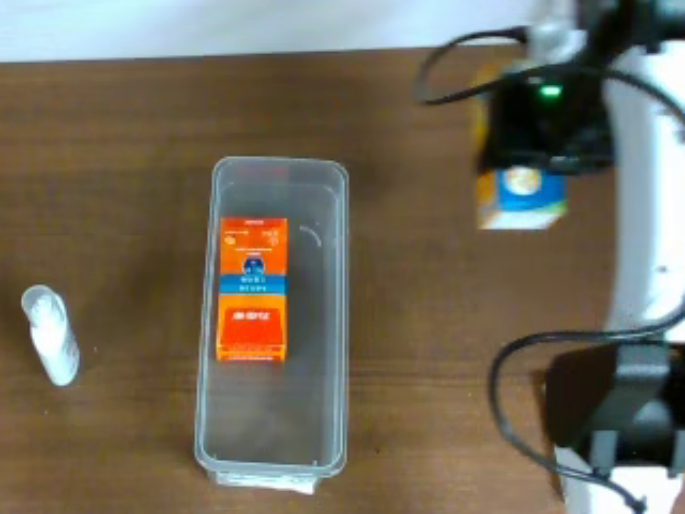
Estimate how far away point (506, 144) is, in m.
0.749
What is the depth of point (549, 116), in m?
0.735
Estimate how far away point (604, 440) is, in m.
0.621
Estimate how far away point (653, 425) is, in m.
0.619
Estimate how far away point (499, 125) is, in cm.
77.4
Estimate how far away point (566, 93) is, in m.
0.712
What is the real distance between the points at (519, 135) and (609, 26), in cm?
15.0
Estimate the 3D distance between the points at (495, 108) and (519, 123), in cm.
3.6
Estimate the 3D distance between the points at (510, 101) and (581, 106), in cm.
6.6
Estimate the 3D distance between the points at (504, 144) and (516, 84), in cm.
5.1
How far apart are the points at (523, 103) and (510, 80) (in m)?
0.021
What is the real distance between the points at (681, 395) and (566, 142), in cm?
22.8
